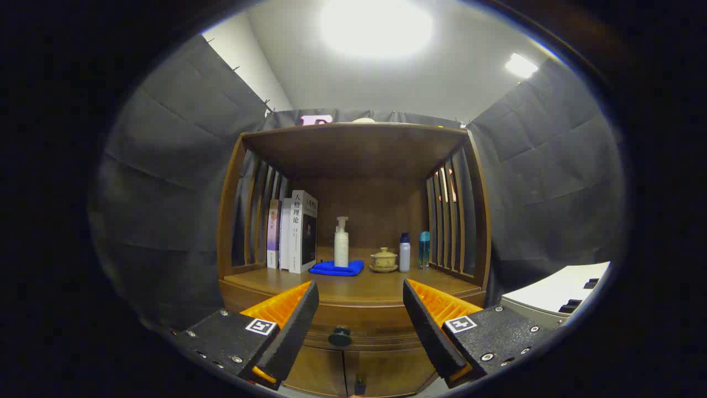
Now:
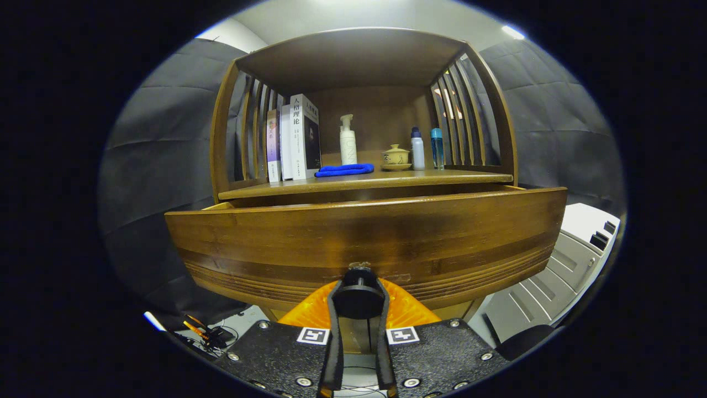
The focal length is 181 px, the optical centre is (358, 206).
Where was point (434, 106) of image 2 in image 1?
[427, 202]
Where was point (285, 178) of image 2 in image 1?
[282, 268]
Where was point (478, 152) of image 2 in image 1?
[458, 258]
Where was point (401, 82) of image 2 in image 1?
[398, 176]
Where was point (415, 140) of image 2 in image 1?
[403, 245]
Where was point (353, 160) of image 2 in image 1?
[345, 261]
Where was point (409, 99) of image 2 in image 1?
[404, 195]
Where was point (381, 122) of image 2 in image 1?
[375, 219]
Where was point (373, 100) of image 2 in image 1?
[370, 195]
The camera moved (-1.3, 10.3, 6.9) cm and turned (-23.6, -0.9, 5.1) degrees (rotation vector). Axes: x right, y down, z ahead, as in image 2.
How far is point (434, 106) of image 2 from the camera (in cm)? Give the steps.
Match in image 1: (427, 202)
Lens distortion: too large to triangulate
Estimated depth: about 49.2 cm
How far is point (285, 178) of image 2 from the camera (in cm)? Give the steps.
Match in image 1: (282, 268)
Lens distortion: too large to triangulate
Estimated depth: about 43.6 cm
